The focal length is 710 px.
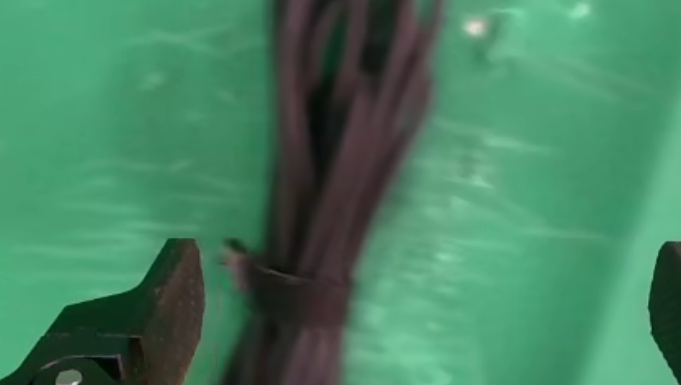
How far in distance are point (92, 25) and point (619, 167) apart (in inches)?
5.51

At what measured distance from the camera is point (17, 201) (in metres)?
0.19

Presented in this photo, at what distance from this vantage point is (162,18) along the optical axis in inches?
7.25

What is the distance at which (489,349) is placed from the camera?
0.19m

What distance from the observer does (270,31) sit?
18.0 centimetres

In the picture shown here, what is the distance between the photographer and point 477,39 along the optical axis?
18.0cm

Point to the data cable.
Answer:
[324, 243]

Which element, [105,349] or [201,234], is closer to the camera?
[105,349]

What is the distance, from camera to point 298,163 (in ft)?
0.57

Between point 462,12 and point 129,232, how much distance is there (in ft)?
0.34

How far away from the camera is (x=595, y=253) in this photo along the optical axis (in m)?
0.18

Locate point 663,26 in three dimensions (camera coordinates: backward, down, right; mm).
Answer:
(-176, -42, 82)

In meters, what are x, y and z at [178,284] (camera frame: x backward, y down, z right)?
(-0.142, 0.018, -0.032)

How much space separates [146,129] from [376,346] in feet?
0.27

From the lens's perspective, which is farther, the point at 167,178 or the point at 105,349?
the point at 167,178

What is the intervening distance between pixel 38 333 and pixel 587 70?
16.1 centimetres

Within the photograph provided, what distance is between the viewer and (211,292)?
192 millimetres
